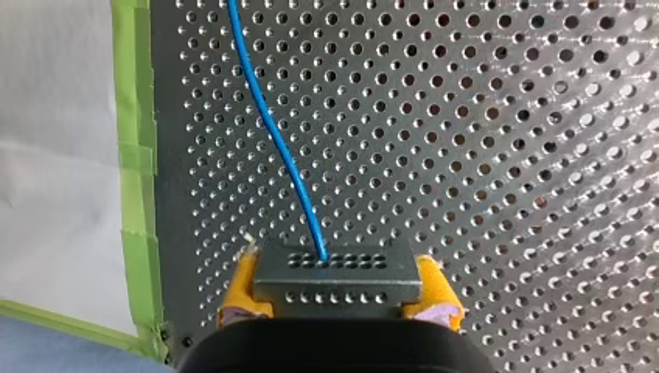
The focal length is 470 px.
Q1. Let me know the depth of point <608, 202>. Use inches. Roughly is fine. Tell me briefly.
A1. About 12 inches from the camera.

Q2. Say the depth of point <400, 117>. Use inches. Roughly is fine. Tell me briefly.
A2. Depth: 13 inches.

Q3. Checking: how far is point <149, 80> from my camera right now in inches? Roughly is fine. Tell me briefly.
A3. It's roughly 16 inches from the lens.

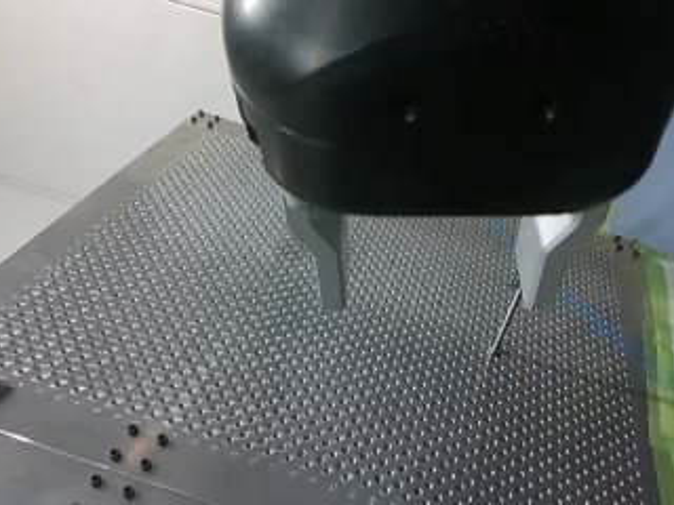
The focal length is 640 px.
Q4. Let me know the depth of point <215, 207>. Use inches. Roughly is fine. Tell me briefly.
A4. About 38 inches from the camera.

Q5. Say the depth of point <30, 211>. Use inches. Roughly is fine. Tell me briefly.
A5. Depth: 79 inches.

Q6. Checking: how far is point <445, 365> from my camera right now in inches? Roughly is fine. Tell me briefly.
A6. It's roughly 30 inches from the lens.

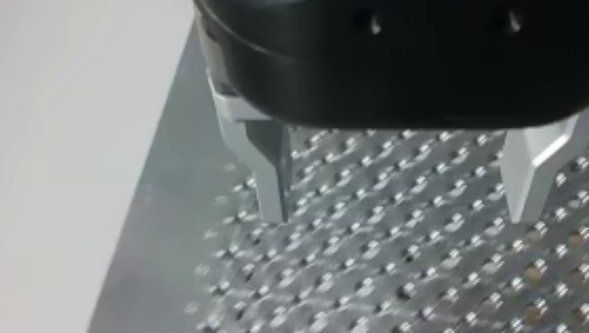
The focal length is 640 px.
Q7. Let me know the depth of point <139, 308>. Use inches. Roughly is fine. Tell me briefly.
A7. About 12 inches from the camera.

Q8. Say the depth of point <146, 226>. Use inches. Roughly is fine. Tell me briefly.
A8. Depth: 13 inches.

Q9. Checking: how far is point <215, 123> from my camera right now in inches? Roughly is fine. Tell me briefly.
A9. It's roughly 14 inches from the lens.

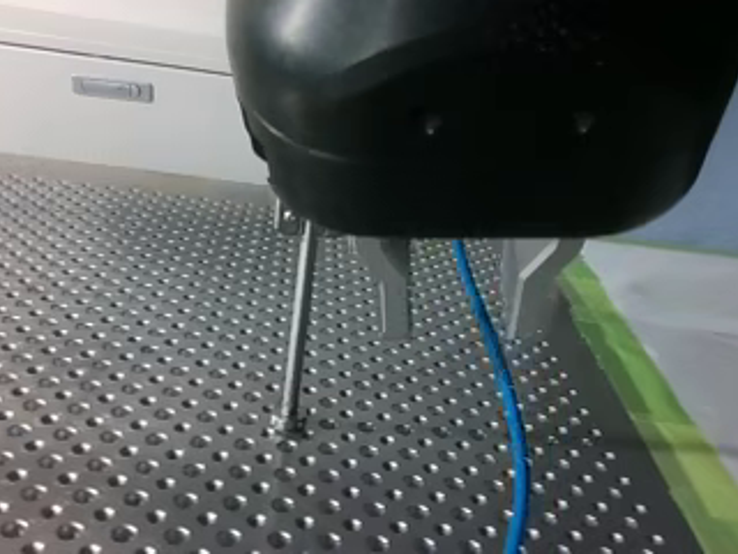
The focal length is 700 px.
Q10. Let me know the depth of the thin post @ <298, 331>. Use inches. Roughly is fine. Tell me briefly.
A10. About 13 inches from the camera.

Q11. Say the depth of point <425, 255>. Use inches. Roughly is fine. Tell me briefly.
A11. Depth: 24 inches.

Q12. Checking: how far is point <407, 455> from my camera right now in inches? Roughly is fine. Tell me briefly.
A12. It's roughly 14 inches from the lens.

